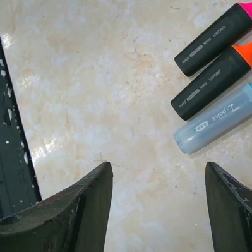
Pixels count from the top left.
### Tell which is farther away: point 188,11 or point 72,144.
point 72,144

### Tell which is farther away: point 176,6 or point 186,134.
point 176,6

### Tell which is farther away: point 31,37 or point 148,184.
point 31,37

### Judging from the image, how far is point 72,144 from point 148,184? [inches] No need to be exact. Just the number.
4

